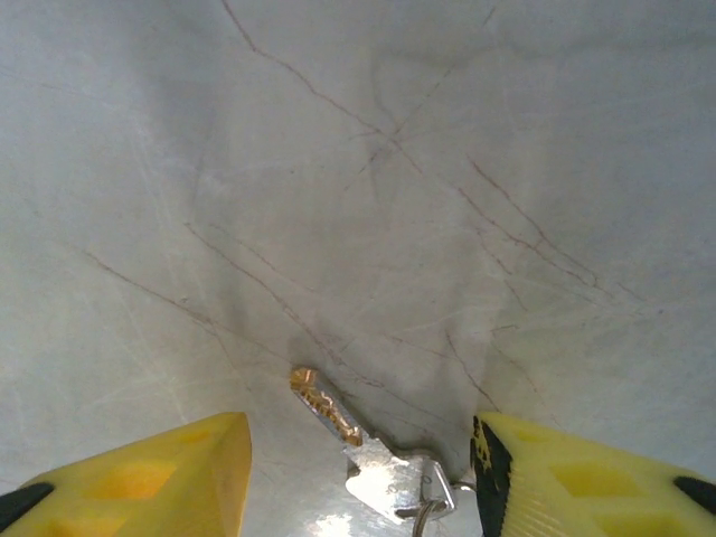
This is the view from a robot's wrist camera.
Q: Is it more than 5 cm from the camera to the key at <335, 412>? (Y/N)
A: Y
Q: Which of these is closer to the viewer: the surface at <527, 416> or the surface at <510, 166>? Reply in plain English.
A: Pretty sure it's the surface at <510, 166>.
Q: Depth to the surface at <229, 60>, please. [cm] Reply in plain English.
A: It's about 6.3 cm away.
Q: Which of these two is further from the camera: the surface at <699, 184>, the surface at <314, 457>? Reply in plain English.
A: The more distant is the surface at <314, 457>.
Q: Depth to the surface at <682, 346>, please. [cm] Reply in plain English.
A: 7.9 cm or so.
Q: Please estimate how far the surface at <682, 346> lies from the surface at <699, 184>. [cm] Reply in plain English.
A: They're about 3.1 cm apart.
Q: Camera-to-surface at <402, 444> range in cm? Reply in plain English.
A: 9.8 cm.
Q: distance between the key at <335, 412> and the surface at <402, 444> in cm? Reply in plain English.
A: About 1.8 cm apart.
